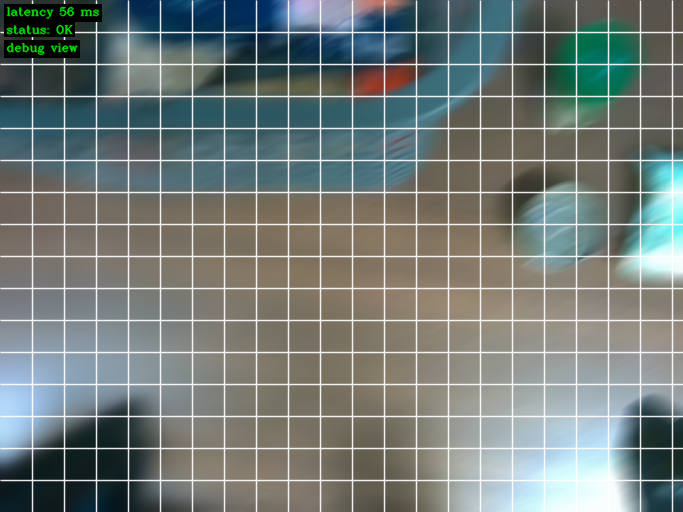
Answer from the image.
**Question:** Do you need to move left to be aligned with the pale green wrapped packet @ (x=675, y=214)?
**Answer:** no

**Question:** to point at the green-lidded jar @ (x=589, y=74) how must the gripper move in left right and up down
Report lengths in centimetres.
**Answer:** 17.1cm right / 4.8cm up

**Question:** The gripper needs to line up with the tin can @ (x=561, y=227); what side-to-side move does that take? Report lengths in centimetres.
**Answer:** 16.0cm right

